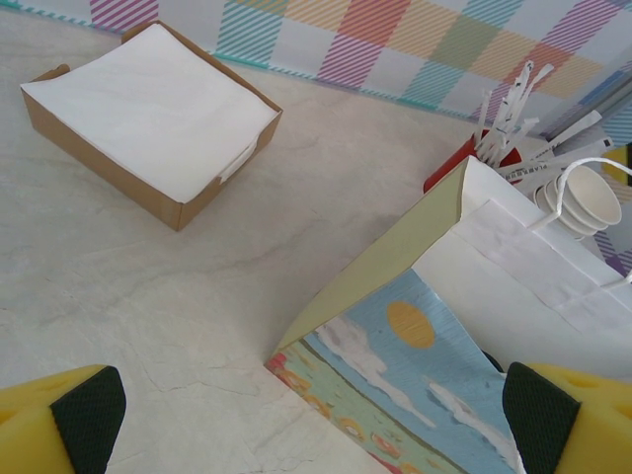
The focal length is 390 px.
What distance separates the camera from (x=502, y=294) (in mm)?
307

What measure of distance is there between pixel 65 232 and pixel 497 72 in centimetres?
74.5

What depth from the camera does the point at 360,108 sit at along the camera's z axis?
67.0cm

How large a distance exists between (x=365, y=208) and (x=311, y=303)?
0.228 meters

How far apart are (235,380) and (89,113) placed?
1.054 ft

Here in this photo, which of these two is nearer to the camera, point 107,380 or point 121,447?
point 107,380

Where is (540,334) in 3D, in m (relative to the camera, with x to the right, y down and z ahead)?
(0.184, 0.077, 0.307)

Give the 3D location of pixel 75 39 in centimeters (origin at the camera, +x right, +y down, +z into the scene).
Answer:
(-31.6, -26.7, 51.7)

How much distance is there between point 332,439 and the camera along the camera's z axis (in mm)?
398

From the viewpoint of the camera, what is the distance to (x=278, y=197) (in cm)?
51.8

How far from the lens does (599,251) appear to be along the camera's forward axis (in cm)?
73.3

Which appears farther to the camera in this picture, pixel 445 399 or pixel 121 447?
pixel 121 447

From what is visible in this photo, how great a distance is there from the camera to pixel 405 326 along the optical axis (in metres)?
0.213

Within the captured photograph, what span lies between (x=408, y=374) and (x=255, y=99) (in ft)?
1.327

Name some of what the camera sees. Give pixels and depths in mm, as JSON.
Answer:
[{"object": "printed paper bag", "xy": [434, 336], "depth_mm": 201}]

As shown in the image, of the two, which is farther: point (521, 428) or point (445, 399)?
point (445, 399)

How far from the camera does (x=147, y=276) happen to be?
16.04 inches

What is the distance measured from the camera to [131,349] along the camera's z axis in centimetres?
37.0
